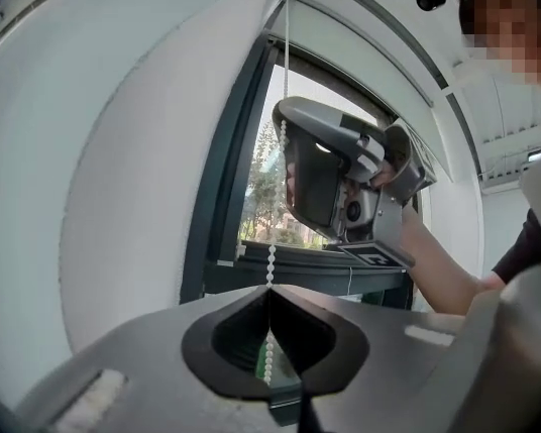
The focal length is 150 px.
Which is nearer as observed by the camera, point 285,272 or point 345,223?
point 345,223

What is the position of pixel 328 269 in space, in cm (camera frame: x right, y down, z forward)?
(14.4, 13.3, 35.6)

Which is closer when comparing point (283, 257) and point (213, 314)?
point (213, 314)

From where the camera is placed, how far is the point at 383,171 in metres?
0.131

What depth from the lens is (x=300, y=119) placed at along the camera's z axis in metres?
0.116

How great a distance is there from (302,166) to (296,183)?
19 millimetres

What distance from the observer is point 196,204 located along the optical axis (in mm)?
235

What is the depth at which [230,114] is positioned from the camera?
0.268 metres

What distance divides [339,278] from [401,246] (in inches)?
11.18

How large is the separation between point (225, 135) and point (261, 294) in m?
0.278

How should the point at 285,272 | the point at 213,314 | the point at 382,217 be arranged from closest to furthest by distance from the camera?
the point at 213,314
the point at 382,217
the point at 285,272

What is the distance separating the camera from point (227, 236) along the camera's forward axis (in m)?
0.286

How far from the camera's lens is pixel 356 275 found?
0.384m

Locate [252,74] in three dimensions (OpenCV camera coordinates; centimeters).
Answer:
(-4.2, -36.1, 29.8)

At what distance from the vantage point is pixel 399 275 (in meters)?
0.472

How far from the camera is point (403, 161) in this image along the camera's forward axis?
12.1 centimetres

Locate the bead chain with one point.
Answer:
[271,257]

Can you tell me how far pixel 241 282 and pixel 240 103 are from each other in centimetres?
38.0
